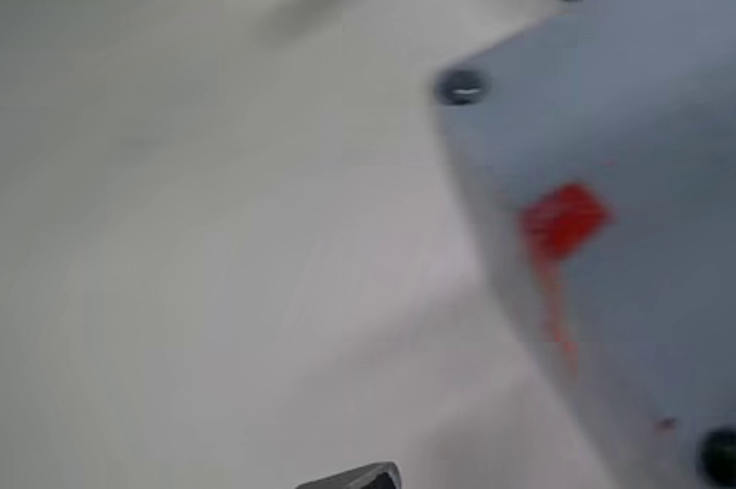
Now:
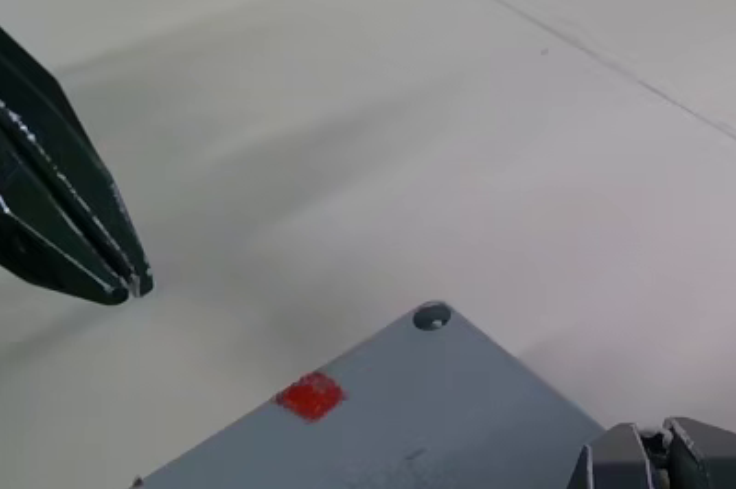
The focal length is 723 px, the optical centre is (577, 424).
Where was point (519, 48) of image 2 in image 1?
out of view
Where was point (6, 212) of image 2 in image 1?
out of view
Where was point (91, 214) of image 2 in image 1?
out of view
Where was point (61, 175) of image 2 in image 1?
out of view
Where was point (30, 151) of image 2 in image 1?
out of view
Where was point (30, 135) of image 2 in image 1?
out of view
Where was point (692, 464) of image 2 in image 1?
on the gripper
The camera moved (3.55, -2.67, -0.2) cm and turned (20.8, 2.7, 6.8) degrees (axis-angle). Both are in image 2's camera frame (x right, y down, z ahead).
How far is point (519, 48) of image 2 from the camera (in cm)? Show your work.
Same point in image 1: out of view, so can't triangulate
Depth by eye: about 34.6 cm
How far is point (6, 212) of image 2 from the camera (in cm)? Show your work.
Same point in image 1: out of view, so can't triangulate
Depth by eye: about 12.1 cm
